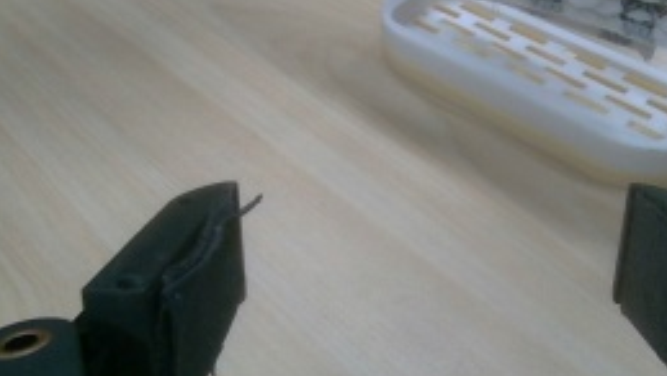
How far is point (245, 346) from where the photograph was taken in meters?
0.201

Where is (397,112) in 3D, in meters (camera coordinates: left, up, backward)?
(-0.031, 0.036, -0.267)

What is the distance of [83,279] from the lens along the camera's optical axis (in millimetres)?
228

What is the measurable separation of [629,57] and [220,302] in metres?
0.237

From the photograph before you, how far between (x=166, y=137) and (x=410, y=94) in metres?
0.120

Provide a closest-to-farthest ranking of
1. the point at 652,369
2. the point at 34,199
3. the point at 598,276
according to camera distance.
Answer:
the point at 652,369 < the point at 598,276 < the point at 34,199

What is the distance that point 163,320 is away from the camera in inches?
2.78

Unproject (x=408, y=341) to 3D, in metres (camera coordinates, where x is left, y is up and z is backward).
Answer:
(-0.026, -0.053, -0.195)

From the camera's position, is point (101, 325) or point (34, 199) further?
point (34, 199)

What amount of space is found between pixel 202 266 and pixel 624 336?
0.536ft

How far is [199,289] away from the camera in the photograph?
80 millimetres

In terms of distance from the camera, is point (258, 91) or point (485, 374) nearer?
point (485, 374)

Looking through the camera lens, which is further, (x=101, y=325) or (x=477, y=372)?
(x=477, y=372)

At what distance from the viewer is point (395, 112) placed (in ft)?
0.877

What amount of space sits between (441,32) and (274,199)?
12.4 centimetres

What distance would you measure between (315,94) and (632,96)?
148 millimetres

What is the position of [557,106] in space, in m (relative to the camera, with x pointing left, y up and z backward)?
(-0.092, 0.033, -0.222)

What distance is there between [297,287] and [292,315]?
1.2 centimetres

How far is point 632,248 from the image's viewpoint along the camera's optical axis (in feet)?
0.305

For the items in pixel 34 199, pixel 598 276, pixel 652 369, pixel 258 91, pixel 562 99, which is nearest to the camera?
pixel 652 369

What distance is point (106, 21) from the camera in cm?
34.4

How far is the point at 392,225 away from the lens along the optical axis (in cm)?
22.6

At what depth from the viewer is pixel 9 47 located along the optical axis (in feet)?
1.106
